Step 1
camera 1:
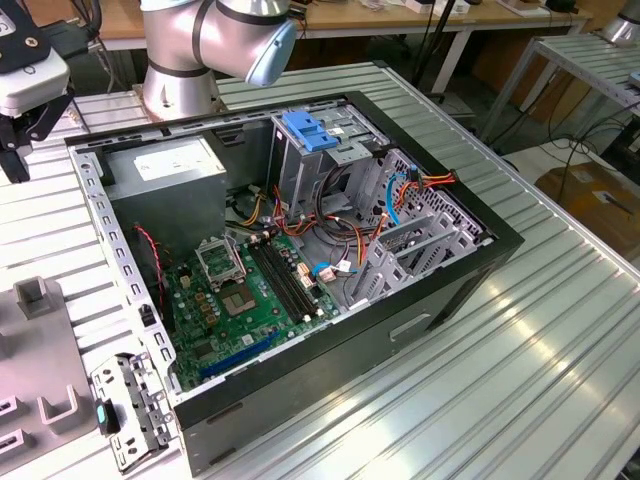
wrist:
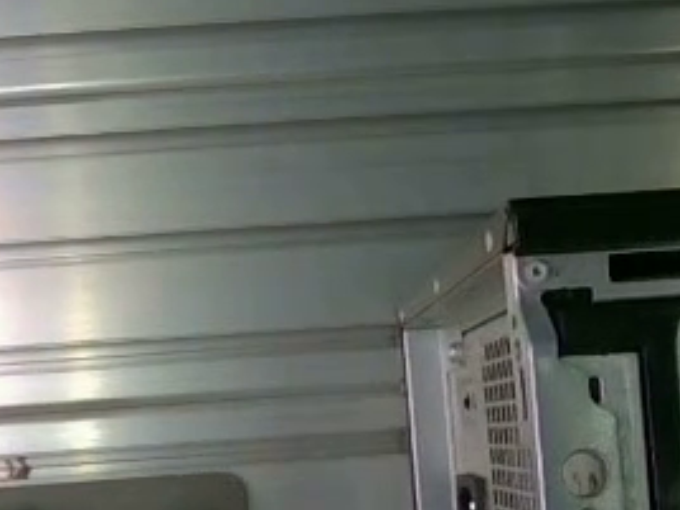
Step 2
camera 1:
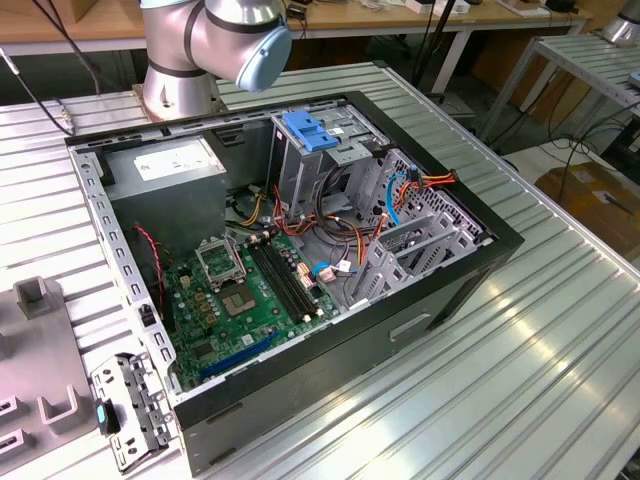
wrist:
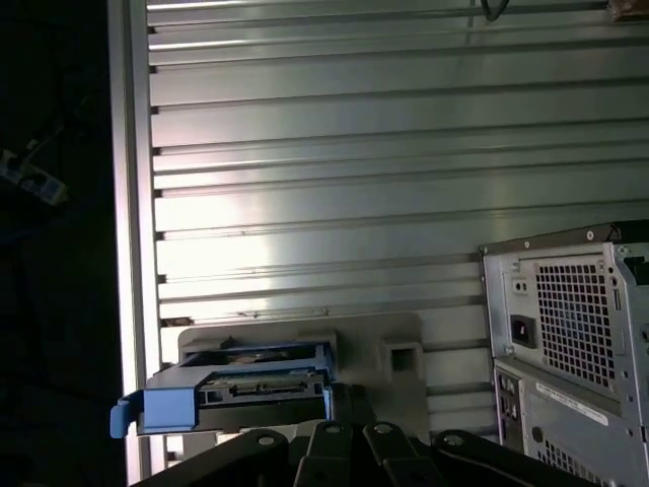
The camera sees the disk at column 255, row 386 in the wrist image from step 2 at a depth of 211 mm.
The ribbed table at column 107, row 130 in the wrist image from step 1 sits 382 mm from the camera.
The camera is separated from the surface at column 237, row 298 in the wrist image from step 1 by 374 mm.
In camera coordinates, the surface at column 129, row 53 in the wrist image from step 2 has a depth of 377 mm.
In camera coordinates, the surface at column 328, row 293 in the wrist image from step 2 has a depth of 368 mm.
